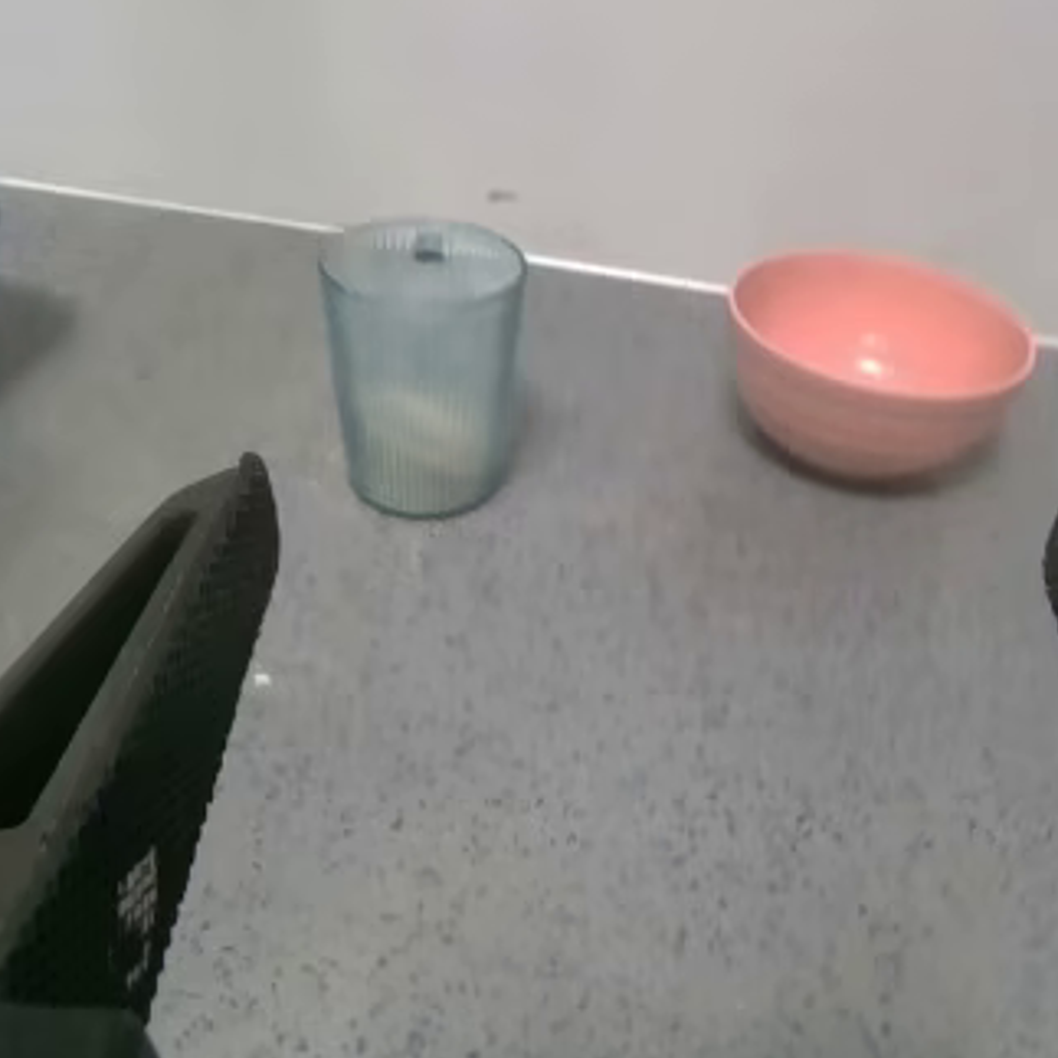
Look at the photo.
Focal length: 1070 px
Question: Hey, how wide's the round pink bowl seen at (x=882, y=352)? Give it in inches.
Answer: Around 5.4 in across.

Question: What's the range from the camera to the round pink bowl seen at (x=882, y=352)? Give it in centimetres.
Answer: About 56.8 cm from the camera.

